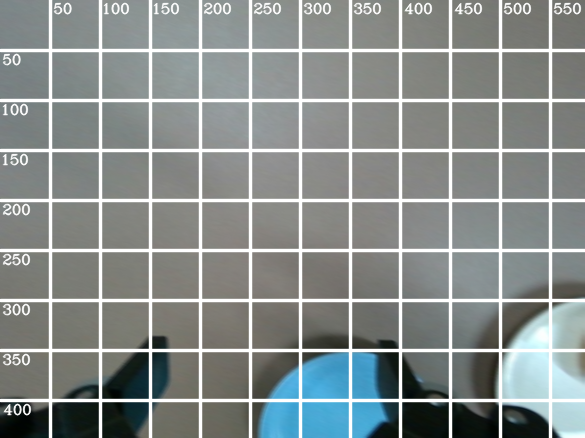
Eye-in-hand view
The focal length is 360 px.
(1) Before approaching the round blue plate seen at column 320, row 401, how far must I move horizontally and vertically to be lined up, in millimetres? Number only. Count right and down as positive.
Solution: [+38, +160]
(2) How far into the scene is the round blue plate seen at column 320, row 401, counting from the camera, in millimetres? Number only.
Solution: 397
